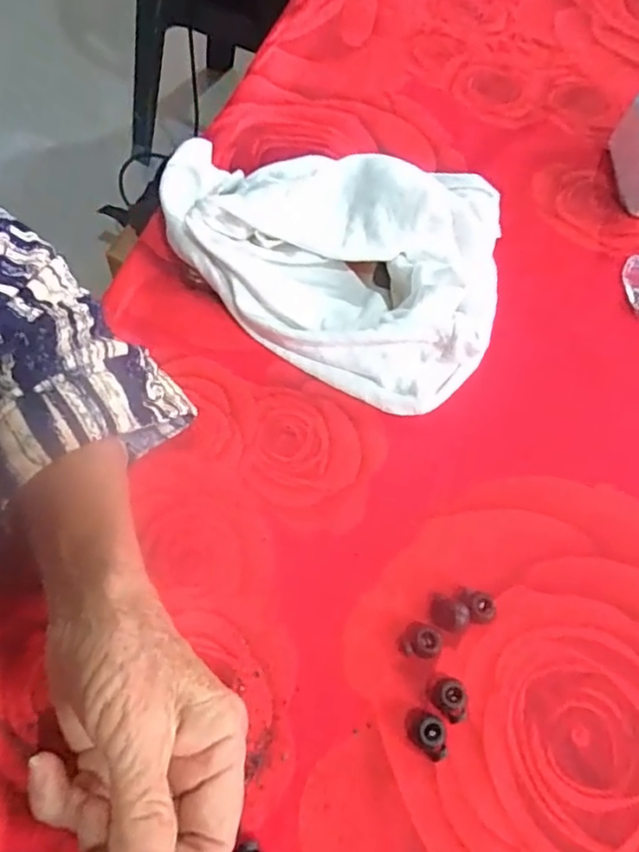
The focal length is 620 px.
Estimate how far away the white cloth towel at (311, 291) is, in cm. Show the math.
Endpoints: (164, 234), (500, 234)
Actual size ≈ 21.6 cm
Size in pixels = 500 − 164 = 336 px
Depth = focal length × actual size ÷ size in pixels = 620 × 21.6 ÷ 336 = 39.9 cm
